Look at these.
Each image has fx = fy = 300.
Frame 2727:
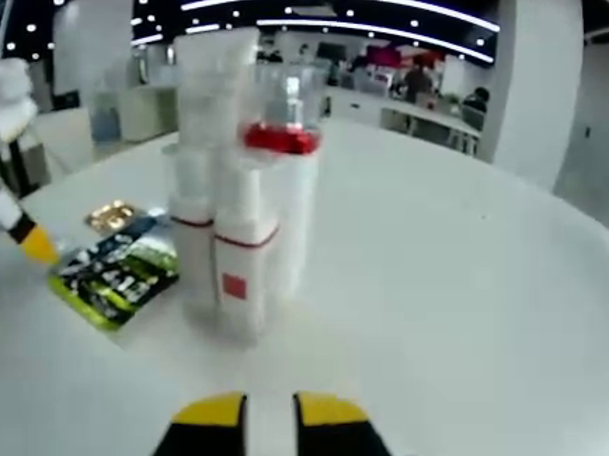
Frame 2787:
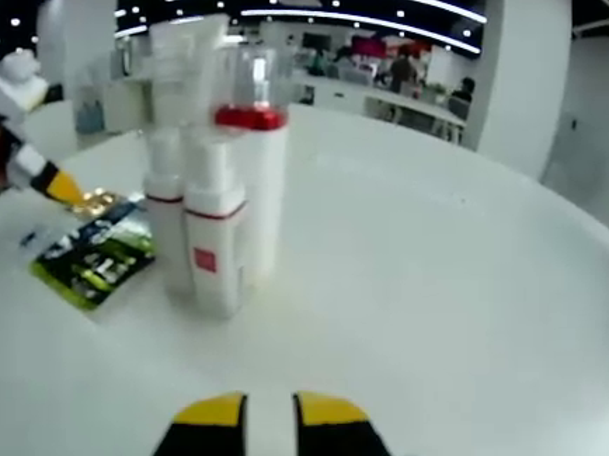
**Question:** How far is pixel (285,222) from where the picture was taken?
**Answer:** Close to 306 millimetres.

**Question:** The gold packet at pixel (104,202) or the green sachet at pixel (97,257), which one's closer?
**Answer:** The closer one is the green sachet.

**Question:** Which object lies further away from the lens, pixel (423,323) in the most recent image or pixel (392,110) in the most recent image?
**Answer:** Pixel (392,110) in the most recent image is deeper.

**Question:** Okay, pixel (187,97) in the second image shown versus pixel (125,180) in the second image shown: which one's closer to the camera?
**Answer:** Pixel (187,97) in the second image shown is in front.

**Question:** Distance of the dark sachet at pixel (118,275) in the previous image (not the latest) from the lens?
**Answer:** Around 216 millimetres.

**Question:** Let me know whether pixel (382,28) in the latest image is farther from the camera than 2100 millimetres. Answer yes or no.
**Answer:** Yes

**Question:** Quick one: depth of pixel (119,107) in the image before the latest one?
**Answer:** It's 2899 millimetres away.

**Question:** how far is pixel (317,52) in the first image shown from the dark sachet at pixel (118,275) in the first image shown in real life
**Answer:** Best guess: 5506 millimetres.

